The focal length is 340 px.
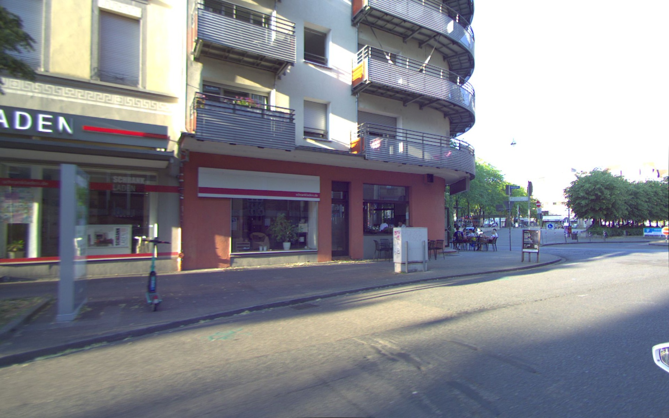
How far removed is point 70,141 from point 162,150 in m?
3.08

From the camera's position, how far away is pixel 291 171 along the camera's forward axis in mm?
12808

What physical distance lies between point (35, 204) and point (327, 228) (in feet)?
29.3

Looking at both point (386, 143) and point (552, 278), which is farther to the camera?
point (386, 143)

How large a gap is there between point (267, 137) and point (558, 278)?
9.22 meters

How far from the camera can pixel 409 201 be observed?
15.8m

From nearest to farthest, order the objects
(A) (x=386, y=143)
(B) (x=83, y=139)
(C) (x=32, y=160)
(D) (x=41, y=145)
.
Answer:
(D) (x=41, y=145) < (C) (x=32, y=160) < (B) (x=83, y=139) < (A) (x=386, y=143)

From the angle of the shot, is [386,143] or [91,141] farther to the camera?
[386,143]

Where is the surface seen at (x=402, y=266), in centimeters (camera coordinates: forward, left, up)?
(1084, -207, -166)

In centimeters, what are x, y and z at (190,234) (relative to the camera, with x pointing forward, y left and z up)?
(1104, 471, -70)

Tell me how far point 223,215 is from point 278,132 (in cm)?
328

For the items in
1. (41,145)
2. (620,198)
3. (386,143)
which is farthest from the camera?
(620,198)

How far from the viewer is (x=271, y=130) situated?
11.0 meters

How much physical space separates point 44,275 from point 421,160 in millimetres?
12963

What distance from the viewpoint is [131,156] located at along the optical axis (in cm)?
931

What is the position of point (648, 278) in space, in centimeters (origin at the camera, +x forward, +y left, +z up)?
(891, -808, -168)

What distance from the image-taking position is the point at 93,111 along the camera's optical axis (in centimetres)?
988

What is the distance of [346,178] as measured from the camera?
14089 mm

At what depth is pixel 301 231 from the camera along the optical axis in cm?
1427

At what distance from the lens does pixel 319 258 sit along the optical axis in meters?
13.3

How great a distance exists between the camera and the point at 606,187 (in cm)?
3682

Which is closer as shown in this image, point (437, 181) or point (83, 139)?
point (83, 139)

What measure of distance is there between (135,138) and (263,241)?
6415 mm
